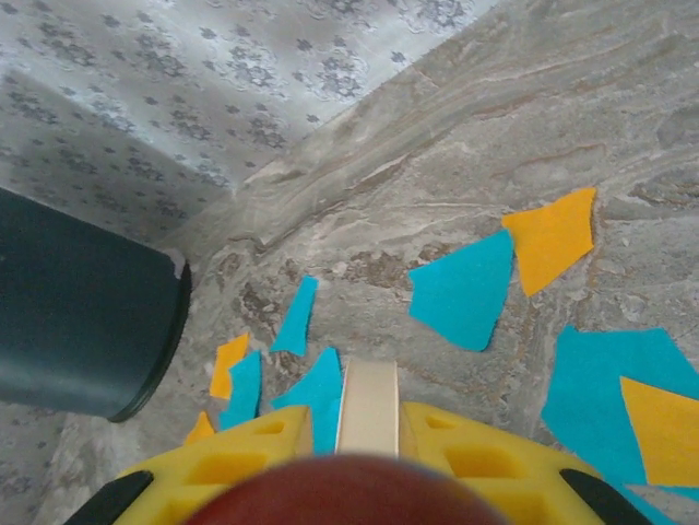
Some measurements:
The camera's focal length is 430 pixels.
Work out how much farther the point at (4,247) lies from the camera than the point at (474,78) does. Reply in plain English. The distance from the camera to the point at (4,247) minus the distance to the point at (474,78) comes out to 8.4 cm.
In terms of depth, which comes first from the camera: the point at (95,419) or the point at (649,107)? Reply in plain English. Comparing the point at (95,419) with the point at (649,107), the nearer to the camera is the point at (649,107).
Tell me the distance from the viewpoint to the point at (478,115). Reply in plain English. Along the camera's viewing axis, the point at (478,115) is 31.2 cm out.
